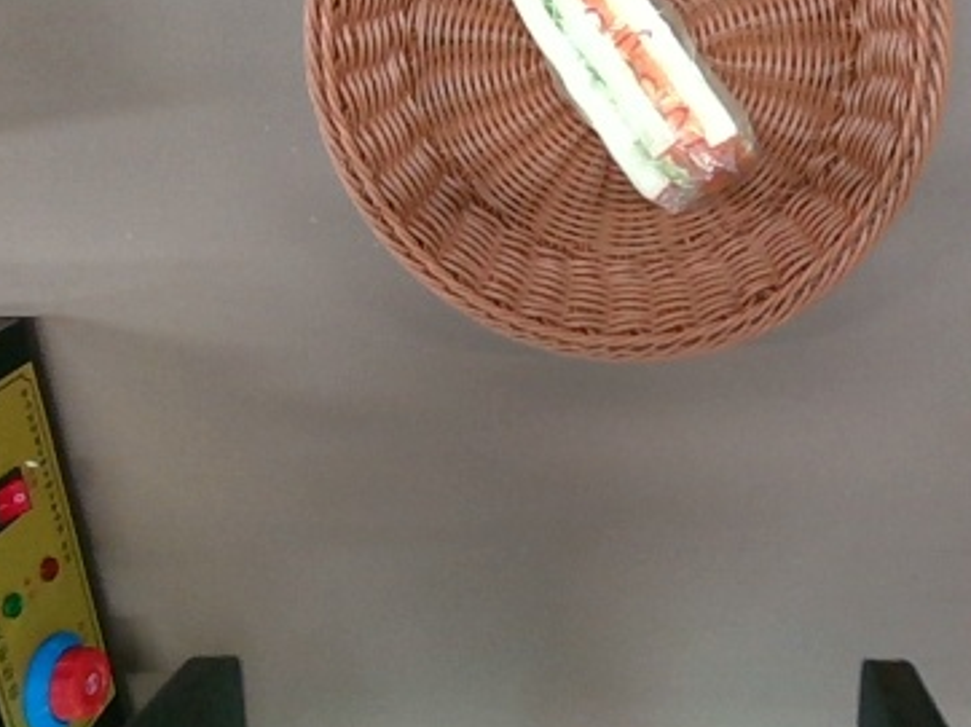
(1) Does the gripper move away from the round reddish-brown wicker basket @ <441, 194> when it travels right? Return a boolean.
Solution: true
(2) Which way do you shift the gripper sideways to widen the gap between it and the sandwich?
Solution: left
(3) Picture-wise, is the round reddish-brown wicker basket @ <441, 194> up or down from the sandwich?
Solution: down
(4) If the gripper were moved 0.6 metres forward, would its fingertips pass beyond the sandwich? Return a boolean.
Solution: true
